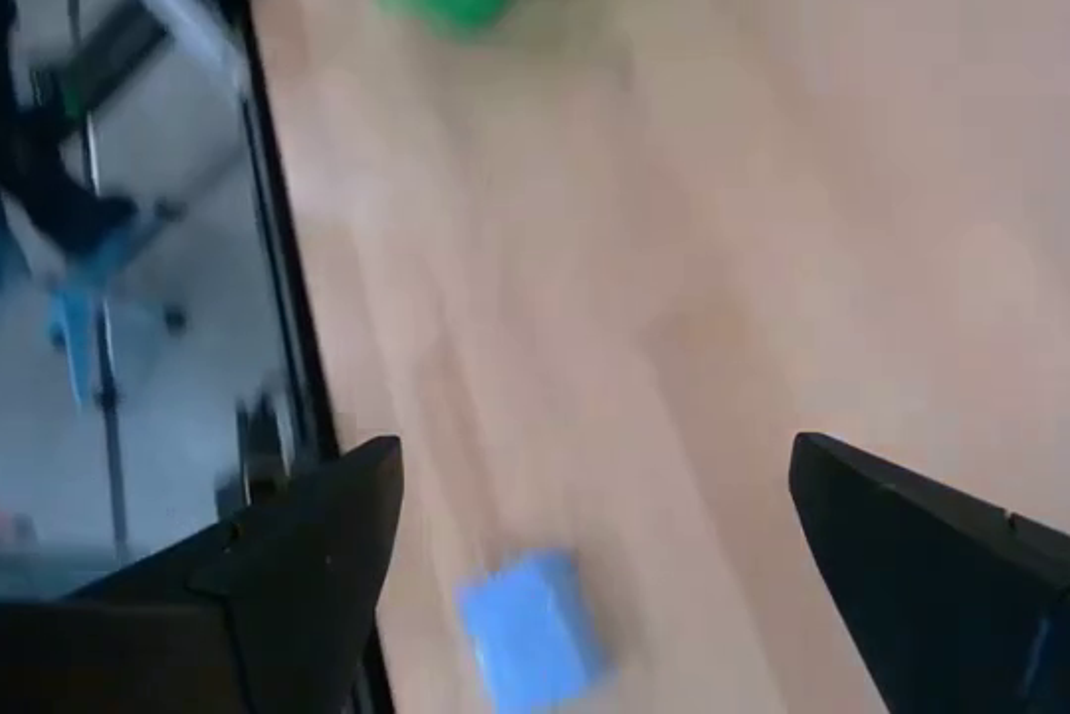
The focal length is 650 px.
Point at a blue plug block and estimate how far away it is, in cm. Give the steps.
Pixel: (522, 611)
Edge pixels: (476, 653), (588, 611)
Apparent size = √((588 - 476)² + (653 - 611)²) = 120 px
True size ≈ 5.0 cm
Depth = focal length · true size / apparent size = 650 · 5.0 / 120 = 27.1 cm
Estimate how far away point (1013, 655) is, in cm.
6.3
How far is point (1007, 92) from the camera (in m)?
0.233
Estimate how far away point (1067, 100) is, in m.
0.224
